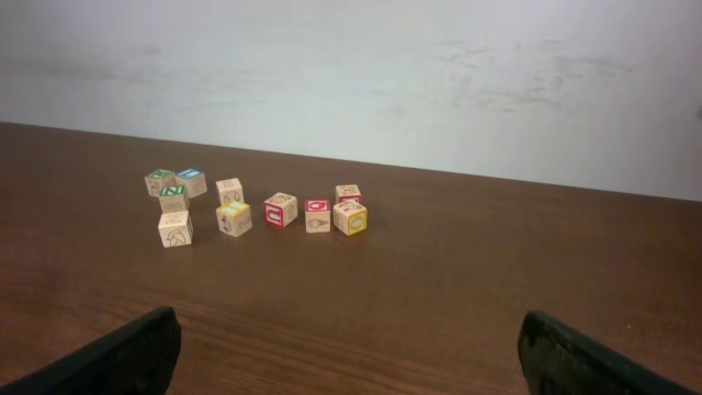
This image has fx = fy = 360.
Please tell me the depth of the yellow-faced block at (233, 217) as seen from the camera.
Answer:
I'd say 16.5 in.
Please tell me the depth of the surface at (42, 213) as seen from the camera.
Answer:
I'd say 18.5 in.
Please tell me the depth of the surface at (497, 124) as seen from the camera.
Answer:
I'd say 21.9 in.
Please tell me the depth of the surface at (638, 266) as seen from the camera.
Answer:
I'd say 15.7 in.
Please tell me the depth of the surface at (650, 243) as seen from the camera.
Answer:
I'd say 17.3 in.
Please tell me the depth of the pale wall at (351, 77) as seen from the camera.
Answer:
I'd say 22.8 in.
